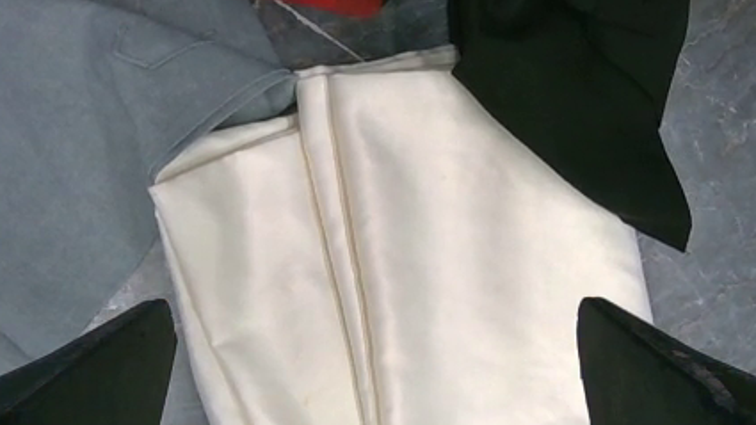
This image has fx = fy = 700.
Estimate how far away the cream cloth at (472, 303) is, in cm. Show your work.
Physical size ≈ 22.4 cm
Endpoints: (203, 398), (635, 246)
Size in pixels = √((635 - 203)² + (398 - 246)²) = 458 px
Depth = focal length × physical size / size in pixels = 700 × 22.4 / 458 = 34.2 cm
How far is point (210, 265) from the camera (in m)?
0.300
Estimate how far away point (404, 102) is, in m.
0.323
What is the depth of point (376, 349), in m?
0.321
